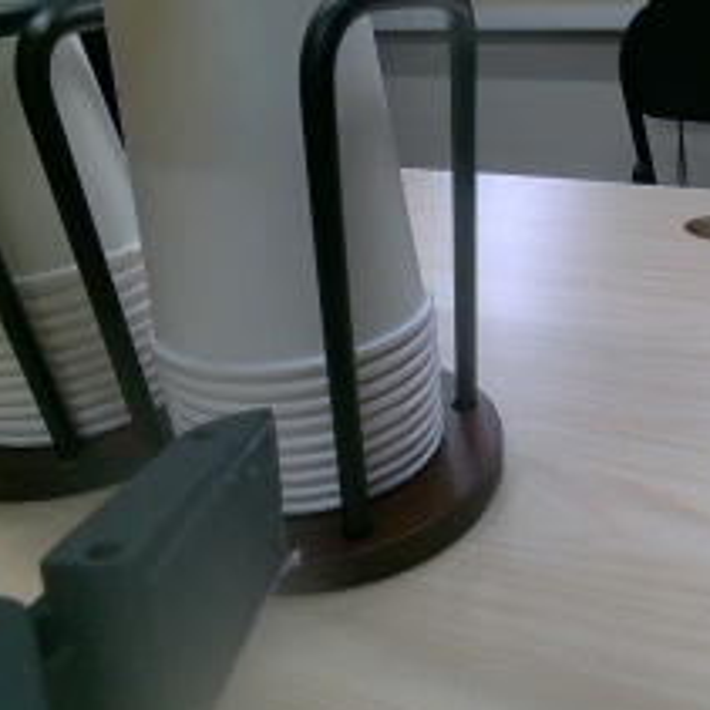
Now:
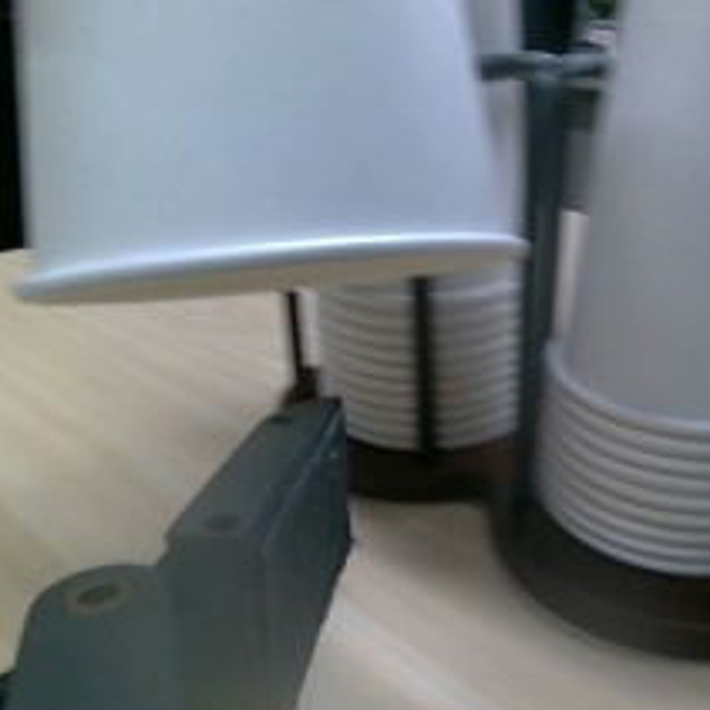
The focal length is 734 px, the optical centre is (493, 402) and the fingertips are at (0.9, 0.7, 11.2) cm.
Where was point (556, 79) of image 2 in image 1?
[49, 24]
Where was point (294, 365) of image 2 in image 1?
out of view
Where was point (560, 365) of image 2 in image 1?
[152, 335]
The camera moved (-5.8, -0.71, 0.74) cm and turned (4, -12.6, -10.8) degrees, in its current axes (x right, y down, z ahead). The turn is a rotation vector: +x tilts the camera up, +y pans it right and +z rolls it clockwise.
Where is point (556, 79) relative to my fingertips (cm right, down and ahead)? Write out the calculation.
In image 1: (49, 24)
Lens distortion: small
Without the rotation = (49, 24) rotated by (-4, 12.6, 10.8) degrees = (318, 63)
Disparity in x = 318 - 556 = -238 px
Pixels from centre = 318 - 493 = -175 px
Depth = (focal length × move right - pixels from centre × move ahead) / disparity = (734 × (-5.8) - (-175) × 0.74) / (-238) = (-4257.2 - (-129.5)) / (-238) = -4127.7 / (-238) = 17.3 cm
Right of the camera = (x - centre x) × depth / focal length = (556 - 493) × 17.3 / 734 = 1.5 cm
Down from the camera = (y - centre y) × depth / focal length = (79 - 402) × 17.3 / 734 = -7.6 cm
From the fingertips = (right, down, depth) - fingertips = (1.5, -7.6, 17.3) - (0.9, 0.7, 11.2) = (0.6, -8.3, 6.1) cm
Is that point where the fingertips would close? no
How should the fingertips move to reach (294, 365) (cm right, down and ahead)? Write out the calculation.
In image 1: out of view, so can't triangulate
Depth ≈ 26.6 cm
Right of the camera = (x - centre x) × depth / focal length = (294 - 493) × 26.6 / 734 = -7.2 cm
Down from the camera = (y - centre y) × depth / focal length = (365 - 402) × 26.6 / 734 = -1.3 cm
From the fingertips = (right, down, depth) - fingertips = (-7.2, -1.3, 26.6) - (0.9, 0.7, 11.2) = (-8.1, -2.0, 15.4) cm
Is that point where the fingertips would close? no
